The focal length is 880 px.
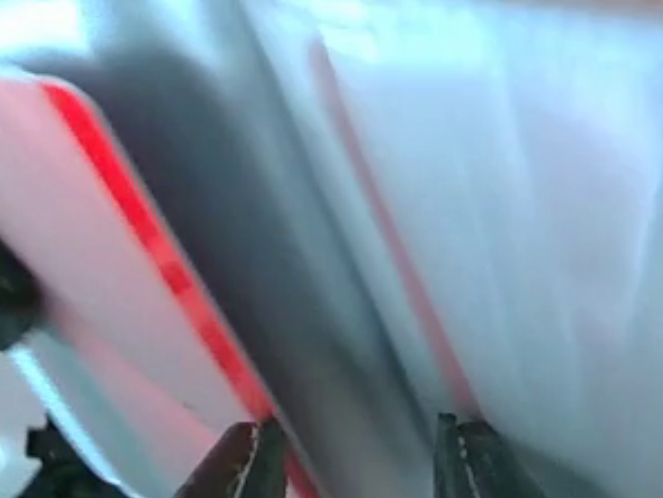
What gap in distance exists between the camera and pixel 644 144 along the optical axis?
6.2 cm

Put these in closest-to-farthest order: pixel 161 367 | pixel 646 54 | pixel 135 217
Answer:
pixel 646 54, pixel 135 217, pixel 161 367

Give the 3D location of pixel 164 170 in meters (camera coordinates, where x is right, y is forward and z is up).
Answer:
(-0.016, 0.085, 0.008)

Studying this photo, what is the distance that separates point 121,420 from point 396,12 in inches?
3.15

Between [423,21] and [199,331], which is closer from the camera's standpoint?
[423,21]

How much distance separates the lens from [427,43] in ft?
0.223

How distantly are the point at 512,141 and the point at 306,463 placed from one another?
0.056 metres

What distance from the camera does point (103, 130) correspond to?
0.259 ft

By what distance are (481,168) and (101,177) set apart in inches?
1.39

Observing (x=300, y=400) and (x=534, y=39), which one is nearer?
(x=534, y=39)

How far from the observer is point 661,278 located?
2.63 inches

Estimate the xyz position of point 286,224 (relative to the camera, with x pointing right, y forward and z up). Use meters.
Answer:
(-0.005, 0.091, 0.003)

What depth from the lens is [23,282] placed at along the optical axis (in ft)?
0.349

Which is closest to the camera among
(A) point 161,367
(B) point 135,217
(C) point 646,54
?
(C) point 646,54

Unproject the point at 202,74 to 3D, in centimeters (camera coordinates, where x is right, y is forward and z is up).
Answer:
(-1.2, 7.9, 1.6)

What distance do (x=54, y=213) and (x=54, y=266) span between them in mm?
11

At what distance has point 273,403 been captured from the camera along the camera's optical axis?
0.323 ft

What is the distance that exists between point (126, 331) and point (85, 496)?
1.117 feet

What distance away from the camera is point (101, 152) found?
80 millimetres

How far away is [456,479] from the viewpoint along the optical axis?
0.268ft

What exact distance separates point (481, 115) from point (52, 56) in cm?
3.9

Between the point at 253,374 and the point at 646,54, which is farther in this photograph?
the point at 253,374

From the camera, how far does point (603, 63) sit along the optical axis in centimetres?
6.0
